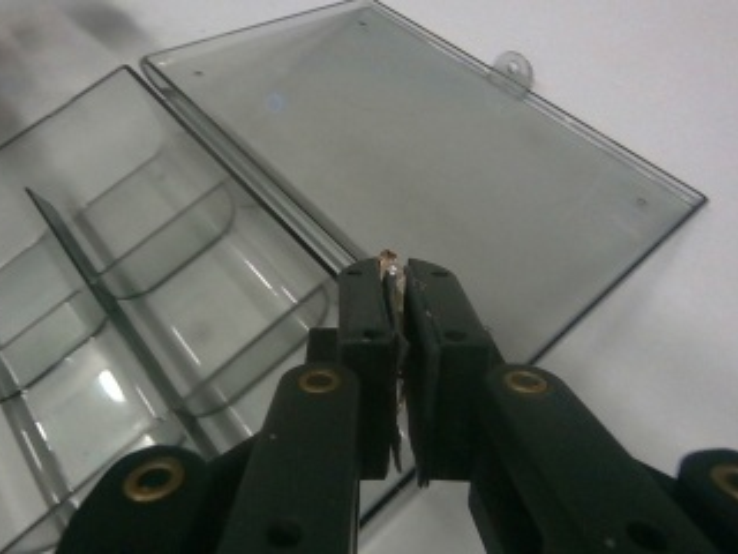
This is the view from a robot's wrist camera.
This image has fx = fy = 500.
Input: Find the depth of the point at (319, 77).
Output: approximately 0.237m
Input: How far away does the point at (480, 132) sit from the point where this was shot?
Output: approximately 0.212m
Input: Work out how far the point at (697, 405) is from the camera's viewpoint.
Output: approximately 0.156m
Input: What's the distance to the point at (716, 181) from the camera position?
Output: approximately 0.190m
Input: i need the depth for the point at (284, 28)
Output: approximately 0.255m
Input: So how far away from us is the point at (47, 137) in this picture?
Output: approximately 0.184m
